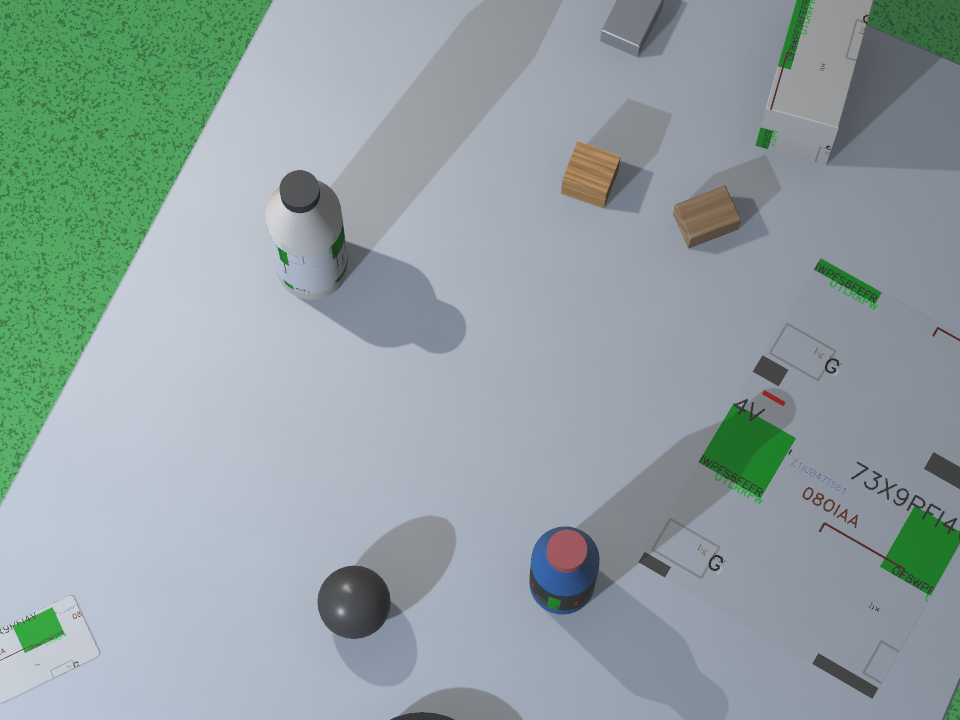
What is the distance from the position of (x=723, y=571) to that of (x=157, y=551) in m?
0.447

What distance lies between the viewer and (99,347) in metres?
2.145

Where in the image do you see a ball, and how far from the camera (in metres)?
(354, 602), 2.027 metres

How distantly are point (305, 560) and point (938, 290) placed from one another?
1.832ft

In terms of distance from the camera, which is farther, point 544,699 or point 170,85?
point 170,85

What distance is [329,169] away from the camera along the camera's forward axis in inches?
86.29

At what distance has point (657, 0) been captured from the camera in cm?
221.3

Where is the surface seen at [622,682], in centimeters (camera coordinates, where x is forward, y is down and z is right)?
(206.6, 25.1, 11.1)

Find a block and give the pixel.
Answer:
[706, 216]

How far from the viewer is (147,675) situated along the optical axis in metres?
2.066

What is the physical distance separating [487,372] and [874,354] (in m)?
0.313

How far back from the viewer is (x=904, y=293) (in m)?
2.161

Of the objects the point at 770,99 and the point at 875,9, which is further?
the point at 875,9

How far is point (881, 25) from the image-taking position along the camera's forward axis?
2.928 meters

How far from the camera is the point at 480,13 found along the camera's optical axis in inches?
87.95

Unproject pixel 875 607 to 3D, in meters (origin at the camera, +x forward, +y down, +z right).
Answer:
(2.084, 0.194, 0.310)

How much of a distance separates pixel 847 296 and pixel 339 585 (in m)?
0.481

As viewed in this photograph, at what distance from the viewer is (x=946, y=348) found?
214.7 cm
